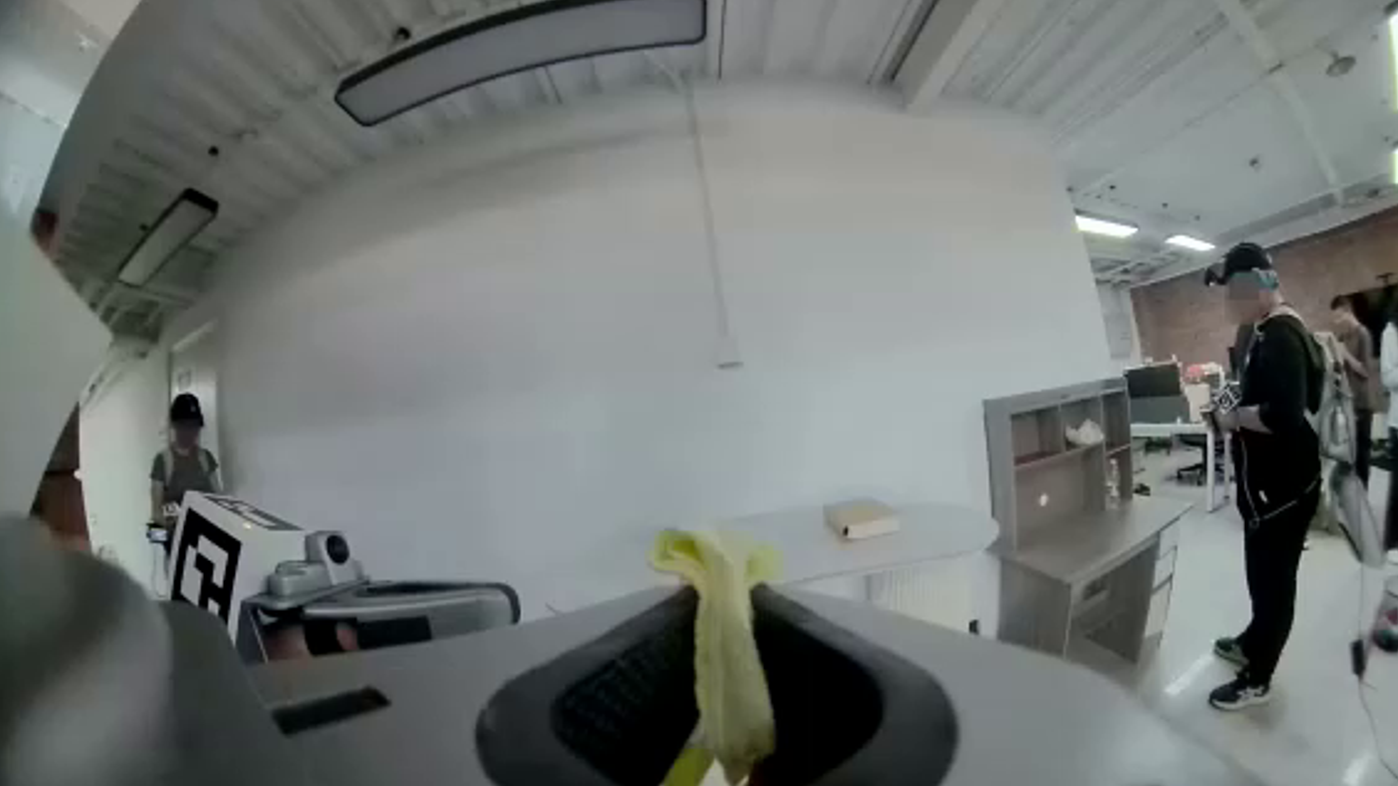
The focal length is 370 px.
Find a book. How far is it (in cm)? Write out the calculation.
Position in the image: (863, 521)
Edges: (828, 525), (894, 512)
Apparent span = sqrt((894 - 828)^2 + (525 - 512)^2) = 67 px
True span ≈ 18.0 cm
Distance from the camera = focal length * true span / apparent span = 370 * 18.0 / 67 = 99.4 cm
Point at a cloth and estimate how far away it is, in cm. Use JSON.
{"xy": [720, 658], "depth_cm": 8.4}
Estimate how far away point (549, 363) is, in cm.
124.0
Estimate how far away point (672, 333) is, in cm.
127.7
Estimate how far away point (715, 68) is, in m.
1.28
